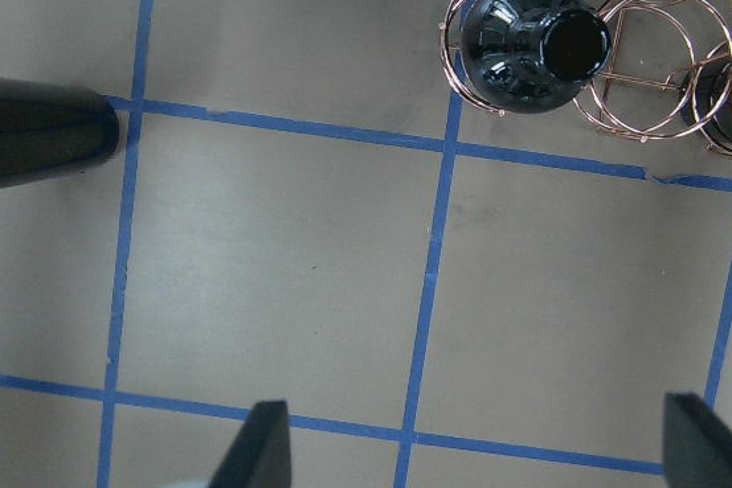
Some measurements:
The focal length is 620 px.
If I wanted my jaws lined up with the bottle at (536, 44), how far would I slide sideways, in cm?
2.8 right
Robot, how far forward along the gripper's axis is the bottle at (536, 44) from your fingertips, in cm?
7.6
